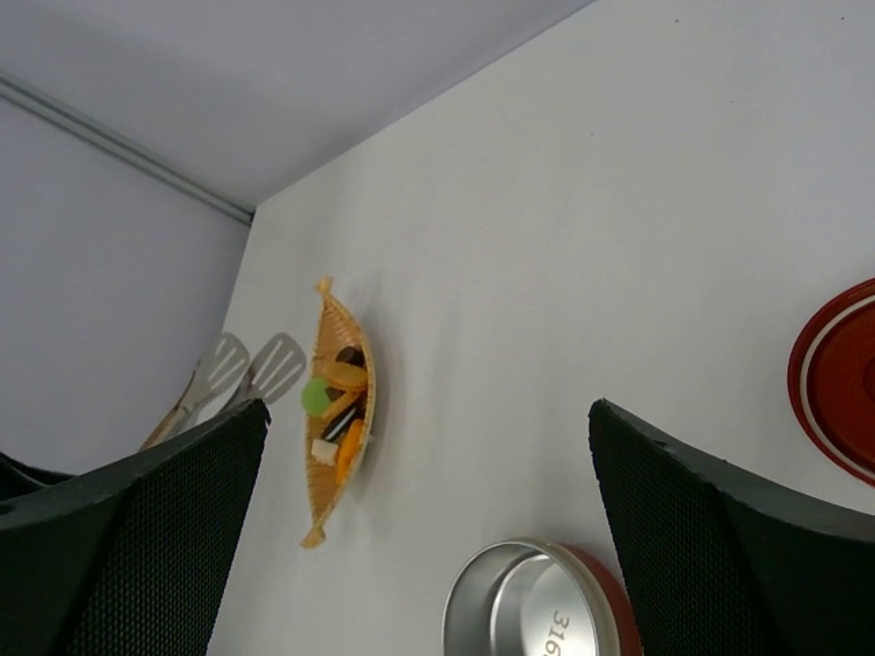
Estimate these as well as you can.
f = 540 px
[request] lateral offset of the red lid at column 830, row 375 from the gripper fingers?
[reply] right: 21.6 cm
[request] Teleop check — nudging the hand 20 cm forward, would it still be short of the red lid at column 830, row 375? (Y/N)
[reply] N
